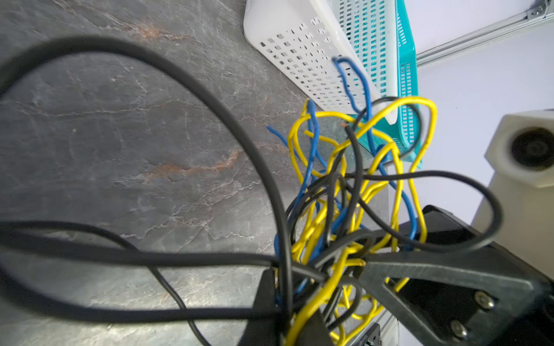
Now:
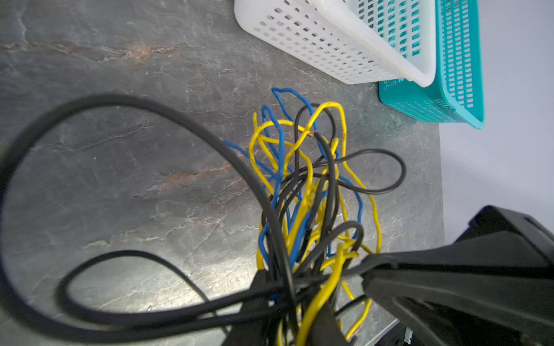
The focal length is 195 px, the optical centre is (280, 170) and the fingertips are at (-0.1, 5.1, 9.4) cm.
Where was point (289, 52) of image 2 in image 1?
[284, 73]
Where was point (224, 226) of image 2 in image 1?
[209, 230]
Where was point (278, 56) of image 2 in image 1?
[274, 73]
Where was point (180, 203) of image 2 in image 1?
[166, 199]
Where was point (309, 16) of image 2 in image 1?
[315, 44]
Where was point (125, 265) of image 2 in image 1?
[87, 268]
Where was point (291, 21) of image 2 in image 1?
[298, 45]
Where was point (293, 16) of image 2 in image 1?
[302, 40]
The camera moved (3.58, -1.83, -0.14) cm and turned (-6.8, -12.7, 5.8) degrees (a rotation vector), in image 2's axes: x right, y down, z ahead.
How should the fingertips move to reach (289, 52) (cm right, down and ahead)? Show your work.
In image 1: (284, 73)
Lens distortion: small
Corrected for the turn = (284, 73) rotated by (6.8, 12.7, -5.8) degrees = (318, 37)
Parallax in x = 318 - 289 = 29 px
Pixels from centre = 318 - 280 = 38 px
Depth = (focal length · move right - pixels from centre · move ahead) / parallax = (195 · 3.58 - 38 · (-0.14)) / 29 = (698.1 - (-5.32)) / 29 = 703.42 / 29 = 24.3 cm
Right of the camera ≈ 1.1 cm
Down from the camera ≈ -13.7 cm
From the fingertips = (right, down, depth) - fingertips = (1.1, -13.7, 24.3) - (-0.1, 5.1, 9.4) = (1.2, -18.8, 14.9) cm
Would the fingertips close on that exact spot? no
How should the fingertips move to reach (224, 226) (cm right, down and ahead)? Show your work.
In image 1: (209, 230)
Lens distortion: small
Corrected for the turn = (209, 230) rotated by (6.8, 12.7, -5.8) degrees = (261, 207)
Parallax in x = 261 - 224 = 37 px
Pixels from centre = 261 - 280 = -19 px
Depth = (focal length · move right - pixels from centre · move ahead) / parallax = (195 · 3.58 - (-19) · (-0.14)) / 37 = (698.1 - 2.66) / 37 = 695.44 / 37 = 18.8 cm
Right of the camera ≈ -5.4 cm
Down from the camera ≈ 5.0 cm
From the fingertips = (right, down, depth) - fingertips = (-5.4, 5.0, 18.8) - (-0.1, 5.1, 9.4) = (-5.3, -0.1, 9.4) cm
Would the fingertips close on that exact spot? no
